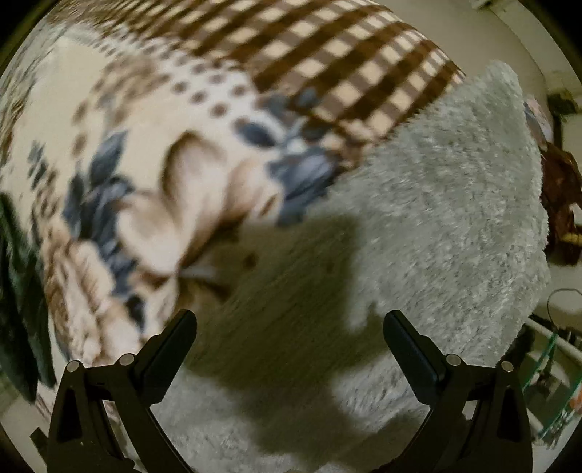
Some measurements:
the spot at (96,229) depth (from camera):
3.8 inches
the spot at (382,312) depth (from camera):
4.7 inches
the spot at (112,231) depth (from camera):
3.9 inches
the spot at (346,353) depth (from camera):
4.8 inches
